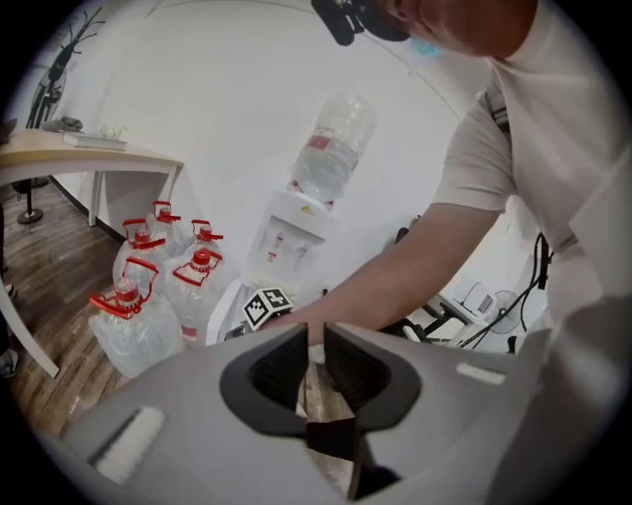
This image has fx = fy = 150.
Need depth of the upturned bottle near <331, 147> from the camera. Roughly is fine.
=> 54 cm
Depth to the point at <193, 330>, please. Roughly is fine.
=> 45 cm
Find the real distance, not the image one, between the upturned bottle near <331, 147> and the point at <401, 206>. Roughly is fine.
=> 68 cm
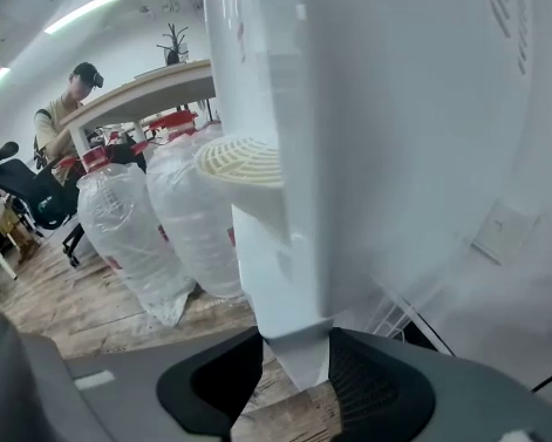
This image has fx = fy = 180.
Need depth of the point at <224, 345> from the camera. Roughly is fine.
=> 6 cm
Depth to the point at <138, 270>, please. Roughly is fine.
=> 45 cm
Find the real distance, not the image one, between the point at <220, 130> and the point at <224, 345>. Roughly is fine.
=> 39 cm
